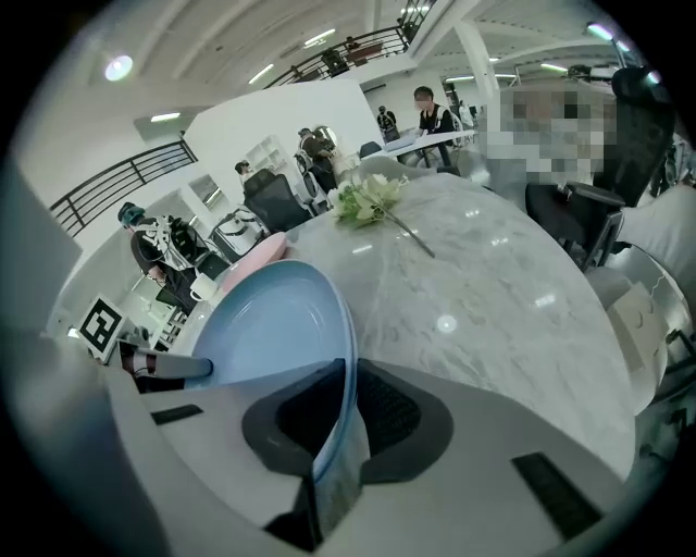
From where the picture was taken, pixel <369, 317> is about 0.19m away.
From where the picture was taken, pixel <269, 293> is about 0.19m away.
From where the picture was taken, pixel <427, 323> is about 0.15m away.
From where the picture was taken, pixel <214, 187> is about 3.47m away.
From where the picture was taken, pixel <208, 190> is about 3.48m away.
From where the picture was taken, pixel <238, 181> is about 2.99m away.
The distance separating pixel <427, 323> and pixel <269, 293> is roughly 0.18m.
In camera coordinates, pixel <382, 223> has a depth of 0.31m.
